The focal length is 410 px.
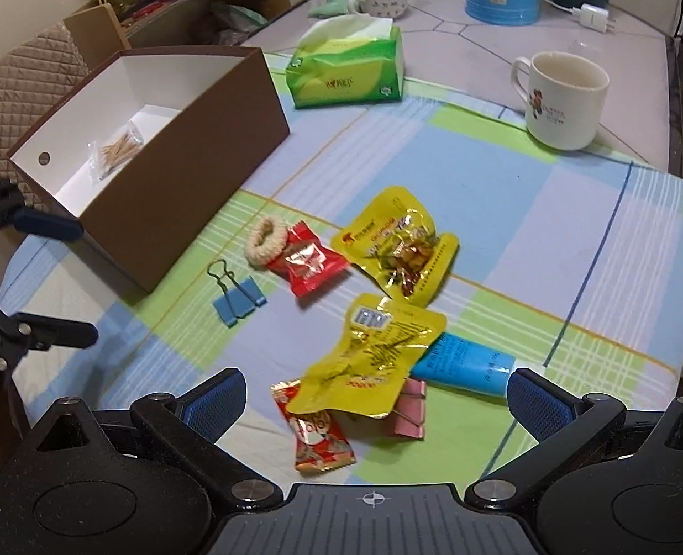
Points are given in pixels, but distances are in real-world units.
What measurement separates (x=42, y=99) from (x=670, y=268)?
1.34 m

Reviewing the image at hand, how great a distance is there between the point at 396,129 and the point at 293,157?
0.392 feet

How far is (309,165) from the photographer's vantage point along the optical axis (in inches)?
17.07

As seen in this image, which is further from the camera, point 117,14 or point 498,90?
point 117,14

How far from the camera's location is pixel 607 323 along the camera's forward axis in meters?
0.28

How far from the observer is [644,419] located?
0.07 metres

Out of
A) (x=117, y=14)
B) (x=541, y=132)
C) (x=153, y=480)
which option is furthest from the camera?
(x=117, y=14)

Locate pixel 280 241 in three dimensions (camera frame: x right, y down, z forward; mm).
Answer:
(-54, -32, 365)

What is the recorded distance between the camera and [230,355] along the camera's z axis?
33.2 centimetres

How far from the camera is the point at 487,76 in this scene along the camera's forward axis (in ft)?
1.58

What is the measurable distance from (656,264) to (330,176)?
33.3 cm

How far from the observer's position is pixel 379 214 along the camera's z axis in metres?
0.37

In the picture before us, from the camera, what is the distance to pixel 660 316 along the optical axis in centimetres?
26.9

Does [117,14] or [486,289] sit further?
[117,14]

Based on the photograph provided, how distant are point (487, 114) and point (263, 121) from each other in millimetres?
254

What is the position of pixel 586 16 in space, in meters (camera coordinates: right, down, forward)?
(0.414, -0.455, 0.515)

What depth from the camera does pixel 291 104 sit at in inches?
20.03

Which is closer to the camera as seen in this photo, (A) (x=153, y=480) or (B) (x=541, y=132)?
(A) (x=153, y=480)

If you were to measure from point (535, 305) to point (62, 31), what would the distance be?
126.6 cm

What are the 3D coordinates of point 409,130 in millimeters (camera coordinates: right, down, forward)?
(75, -165, 437)

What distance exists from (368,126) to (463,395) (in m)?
0.32

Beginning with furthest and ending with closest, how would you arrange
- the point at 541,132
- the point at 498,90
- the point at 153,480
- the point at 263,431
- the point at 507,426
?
the point at 498,90 → the point at 541,132 → the point at 263,431 → the point at 507,426 → the point at 153,480

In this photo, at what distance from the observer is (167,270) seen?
394mm
